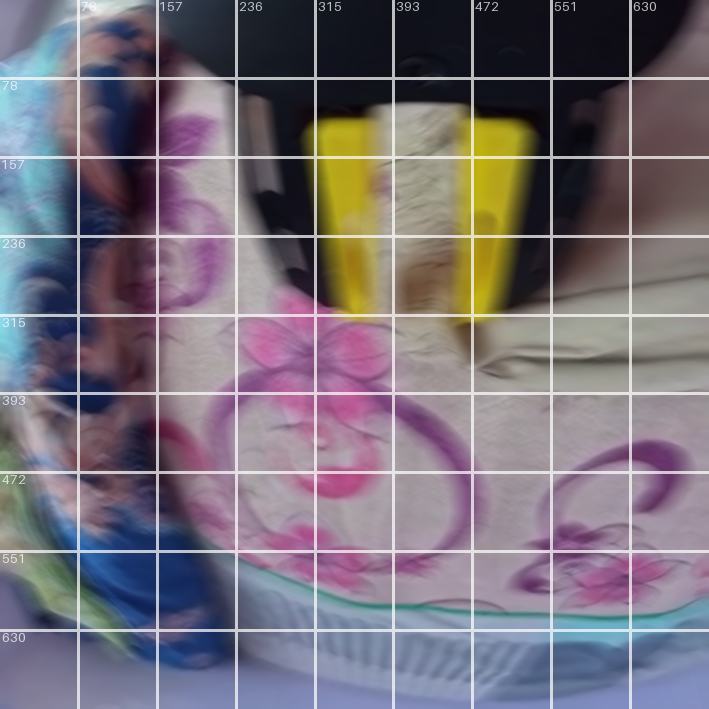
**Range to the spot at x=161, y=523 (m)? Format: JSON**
{"estimate_m": 0.305}

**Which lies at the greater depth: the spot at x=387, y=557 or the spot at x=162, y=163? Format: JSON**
{"estimate": "spot at x=387, y=557"}

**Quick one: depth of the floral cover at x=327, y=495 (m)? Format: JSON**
{"estimate_m": 0.245}

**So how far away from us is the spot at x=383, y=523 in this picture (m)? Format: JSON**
{"estimate_m": 0.240}

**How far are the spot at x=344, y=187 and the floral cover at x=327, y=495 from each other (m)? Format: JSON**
{"estimate_m": 0.232}

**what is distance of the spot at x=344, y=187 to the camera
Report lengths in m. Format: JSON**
{"estimate_m": 0.069}

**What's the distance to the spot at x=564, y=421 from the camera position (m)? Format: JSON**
{"estimate_m": 0.166}

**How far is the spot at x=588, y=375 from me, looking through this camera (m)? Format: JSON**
{"estimate_m": 0.127}

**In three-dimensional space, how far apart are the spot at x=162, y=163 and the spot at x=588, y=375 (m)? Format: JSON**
{"estimate_m": 0.310}

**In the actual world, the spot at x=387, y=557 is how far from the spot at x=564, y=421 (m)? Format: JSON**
{"estimate_m": 0.194}

